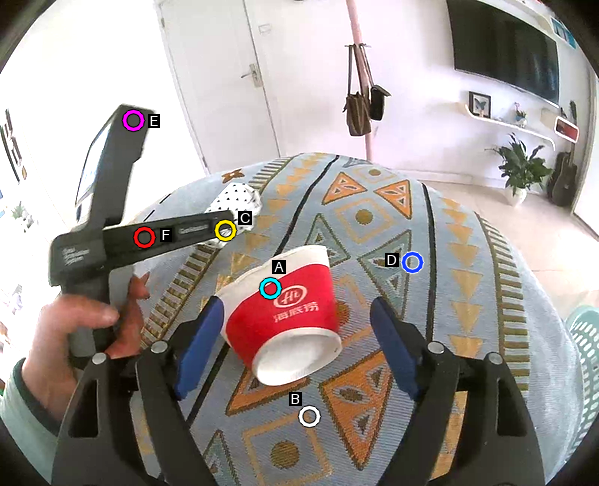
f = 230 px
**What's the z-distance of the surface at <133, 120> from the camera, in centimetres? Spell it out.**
Ten centimetres

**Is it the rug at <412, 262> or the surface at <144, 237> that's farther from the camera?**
The rug at <412, 262>

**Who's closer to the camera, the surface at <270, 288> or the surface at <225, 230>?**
The surface at <270, 288>

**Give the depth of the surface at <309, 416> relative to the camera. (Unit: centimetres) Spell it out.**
Eleven centimetres

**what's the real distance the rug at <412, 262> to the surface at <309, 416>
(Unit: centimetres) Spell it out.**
Thirteen centimetres

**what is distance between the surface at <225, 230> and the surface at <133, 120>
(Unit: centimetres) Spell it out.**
Thirteen centimetres

